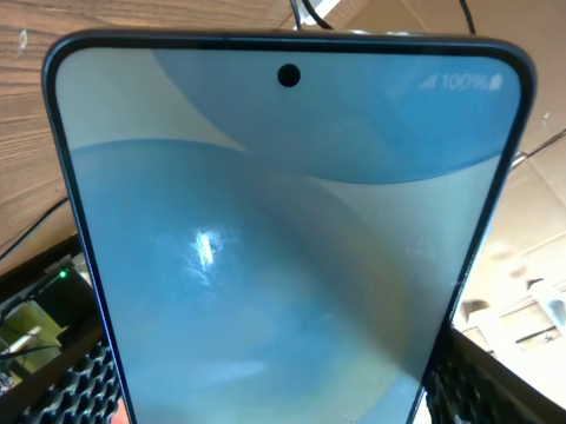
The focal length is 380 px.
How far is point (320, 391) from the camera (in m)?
0.090
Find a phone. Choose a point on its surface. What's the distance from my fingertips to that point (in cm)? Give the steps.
Where the fingertips would meet: at (260, 348), depth ≈ 9.5 cm
Phone: at (287, 237), depth ≈ 7.1 cm
Forward = object depth - fingertip depth = 7.1 - 9.5 = -2.4 cm
Right of the fingertips ≈ 0.5 cm
Down from the fingertips ≈ -2.9 cm
Total distance = √(forward² + right² + down²) = √((-2.4)² + 0.5² + (-2.9)²) = 3.8 cm
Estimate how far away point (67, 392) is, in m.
0.082
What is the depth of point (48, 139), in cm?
25.6
